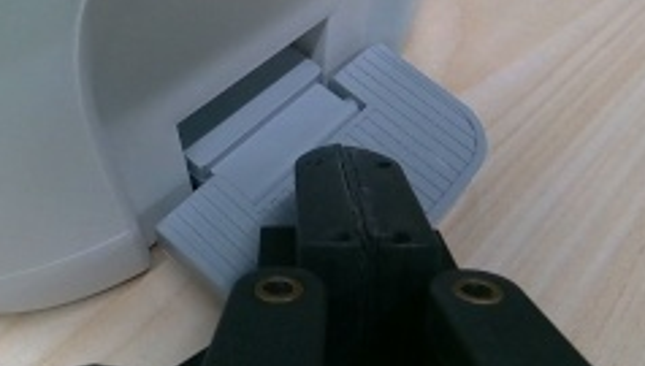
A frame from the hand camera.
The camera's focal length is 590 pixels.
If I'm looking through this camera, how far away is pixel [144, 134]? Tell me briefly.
Seen from the camera, pixel [144, 134] lies at a depth of 9.1 centimetres.
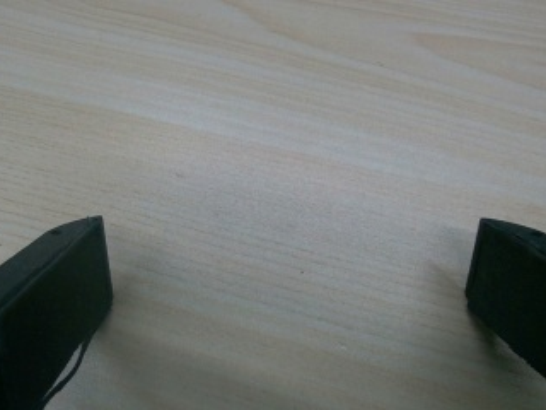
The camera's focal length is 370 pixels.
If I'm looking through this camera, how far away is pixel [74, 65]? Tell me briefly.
Seen from the camera, pixel [74, 65] lies at a depth of 13.0 centimetres.
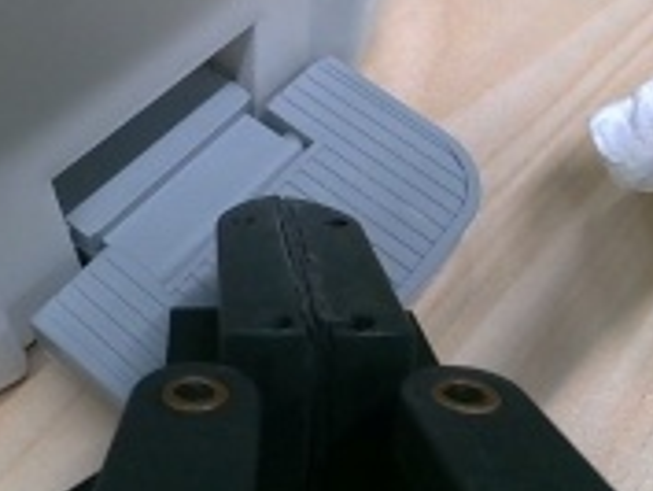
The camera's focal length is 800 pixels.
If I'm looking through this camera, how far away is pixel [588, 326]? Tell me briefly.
Seen from the camera, pixel [588, 326] lies at a depth of 12.9 centimetres.
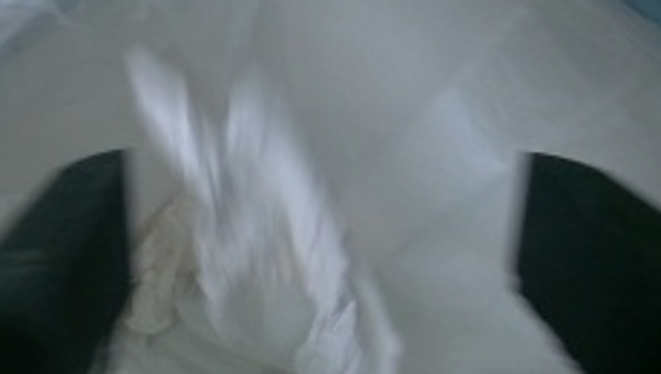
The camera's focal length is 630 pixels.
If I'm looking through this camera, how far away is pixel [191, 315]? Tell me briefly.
Seen from the camera, pixel [191, 315] lies at a depth of 32.2 centimetres.
